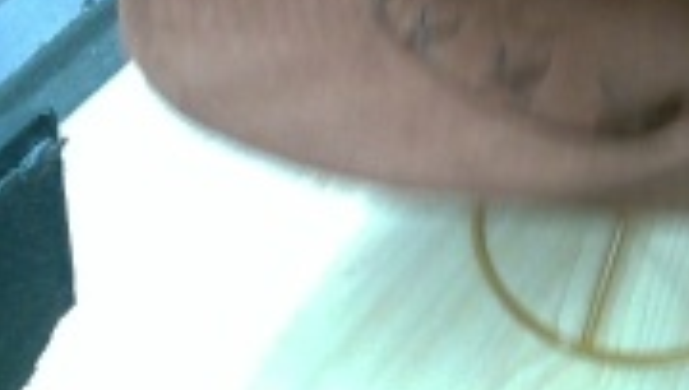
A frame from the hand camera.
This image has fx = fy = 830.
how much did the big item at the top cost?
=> can't tell its price from a photo
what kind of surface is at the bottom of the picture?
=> it's a pale, brightly lit surface with what looks like light wood grain.
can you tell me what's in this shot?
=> a blurry close-up of a brown, hat-like object with a curved edge above a thin gold-colored ring with a bar across it, with something dark off to the left.
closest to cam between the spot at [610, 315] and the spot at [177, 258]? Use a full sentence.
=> Of the spot at [610, 315] and the spot at [177, 258], the shallower in depth is the spot at [610, 315].
